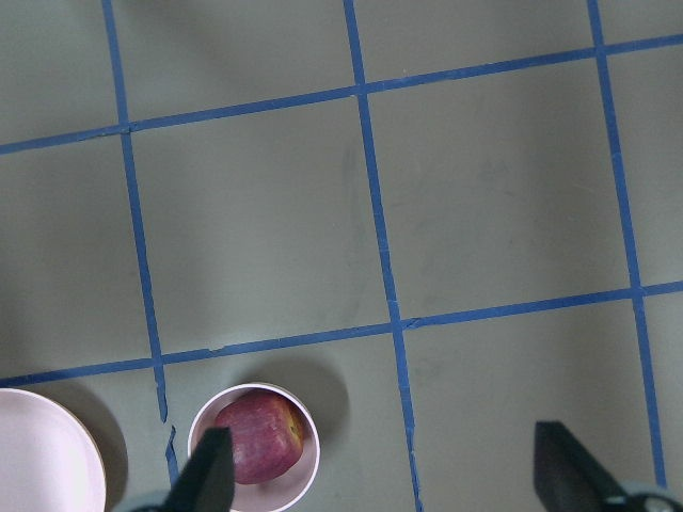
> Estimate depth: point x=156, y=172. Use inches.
Roughly 19.8 inches from the viewpoint.
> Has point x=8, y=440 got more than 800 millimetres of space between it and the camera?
Nope
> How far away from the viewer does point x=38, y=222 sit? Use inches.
It's 20.0 inches away.
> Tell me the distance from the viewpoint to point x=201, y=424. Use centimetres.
Approximately 46.5 centimetres.
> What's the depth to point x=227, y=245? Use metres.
I'd say 0.500 metres.
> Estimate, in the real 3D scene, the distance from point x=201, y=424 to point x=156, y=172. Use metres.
Estimated: 0.252 metres.
